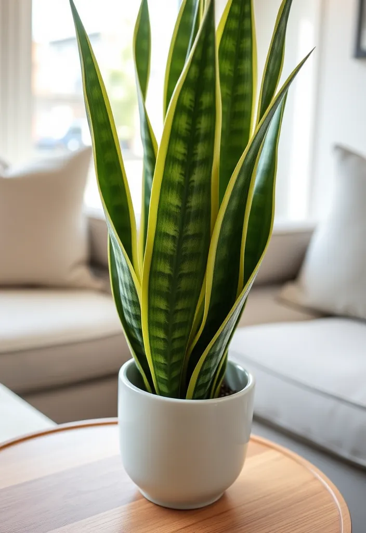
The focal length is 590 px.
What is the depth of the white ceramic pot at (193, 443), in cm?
64.6
